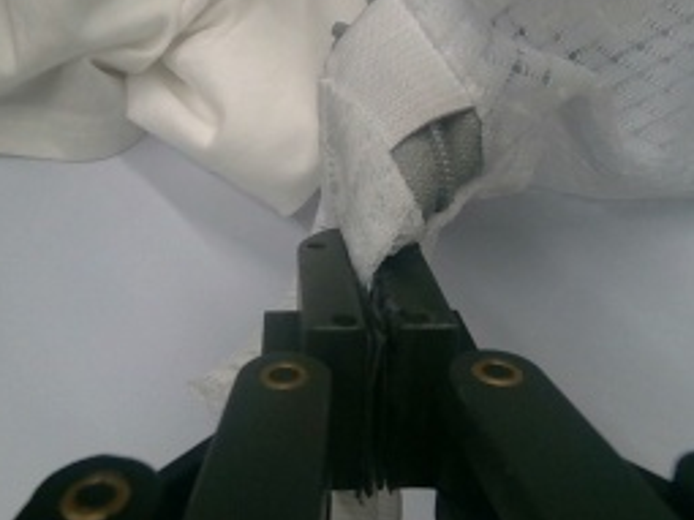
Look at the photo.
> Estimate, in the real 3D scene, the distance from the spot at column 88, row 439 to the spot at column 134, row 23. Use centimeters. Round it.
~13 cm
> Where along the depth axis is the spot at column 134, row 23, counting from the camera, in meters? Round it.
~0.18 m
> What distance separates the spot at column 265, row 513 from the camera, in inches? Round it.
~2 in
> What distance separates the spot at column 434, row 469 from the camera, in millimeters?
~82 mm
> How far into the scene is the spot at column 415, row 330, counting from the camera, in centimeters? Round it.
~8 cm
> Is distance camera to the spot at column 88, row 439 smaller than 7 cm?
no
